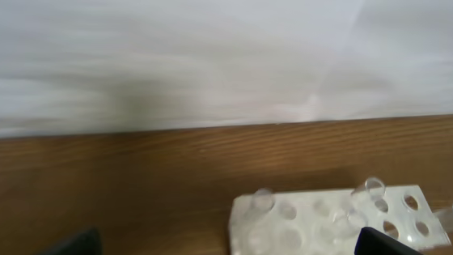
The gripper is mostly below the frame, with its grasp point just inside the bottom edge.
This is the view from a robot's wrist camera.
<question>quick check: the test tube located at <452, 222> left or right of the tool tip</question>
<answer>My answer: right.</answer>
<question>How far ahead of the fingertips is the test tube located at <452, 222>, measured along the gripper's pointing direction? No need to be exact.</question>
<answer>Something like 0.18m.</answer>
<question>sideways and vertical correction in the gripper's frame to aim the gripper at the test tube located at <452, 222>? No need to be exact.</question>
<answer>It's 0.27m right and 0.15m down in the gripper's frame.</answer>
